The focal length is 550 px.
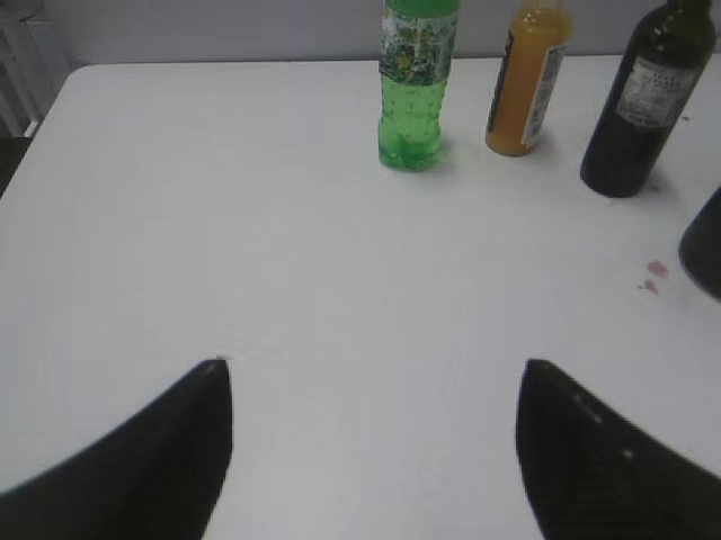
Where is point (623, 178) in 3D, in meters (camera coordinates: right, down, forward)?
(0.225, -0.065, 0.481)

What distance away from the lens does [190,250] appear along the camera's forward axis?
0.462m

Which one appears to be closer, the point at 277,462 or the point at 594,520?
the point at 594,520

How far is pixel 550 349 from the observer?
39.7cm

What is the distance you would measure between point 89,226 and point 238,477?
0.267 metres

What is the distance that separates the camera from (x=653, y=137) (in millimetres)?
447

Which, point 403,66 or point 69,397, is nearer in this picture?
point 69,397

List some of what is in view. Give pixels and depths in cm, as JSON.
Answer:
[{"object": "bottle", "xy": [647, 101], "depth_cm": 42.6}]

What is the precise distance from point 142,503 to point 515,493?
0.300 meters

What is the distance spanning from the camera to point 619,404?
369 millimetres

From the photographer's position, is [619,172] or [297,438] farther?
[619,172]

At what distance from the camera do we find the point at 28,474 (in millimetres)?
336

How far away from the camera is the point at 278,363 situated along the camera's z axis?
389 millimetres

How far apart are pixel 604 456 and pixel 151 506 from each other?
66 mm

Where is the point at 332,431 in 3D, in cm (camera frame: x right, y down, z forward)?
(-1.9, 11.4, 35.5)

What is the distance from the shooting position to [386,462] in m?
0.341

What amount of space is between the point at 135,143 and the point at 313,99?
0.193 metres

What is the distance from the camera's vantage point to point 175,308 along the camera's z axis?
421 mm
